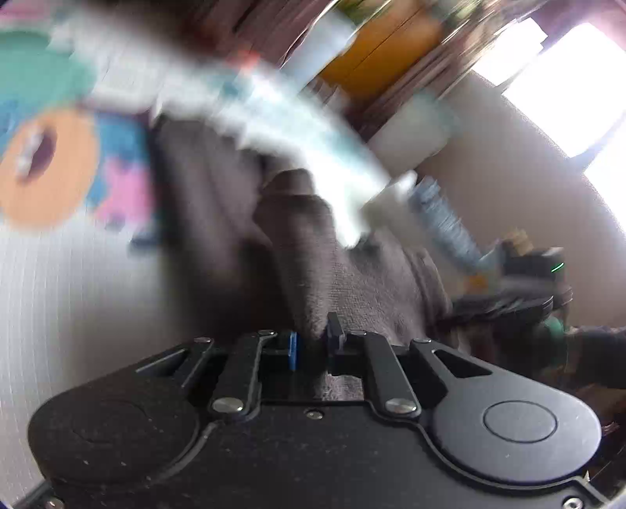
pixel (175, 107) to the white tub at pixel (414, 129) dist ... 121 centimeters
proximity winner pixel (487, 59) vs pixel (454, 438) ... pixel (454, 438)
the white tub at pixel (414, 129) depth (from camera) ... 130 centimeters
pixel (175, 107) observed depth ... 41 centimeters
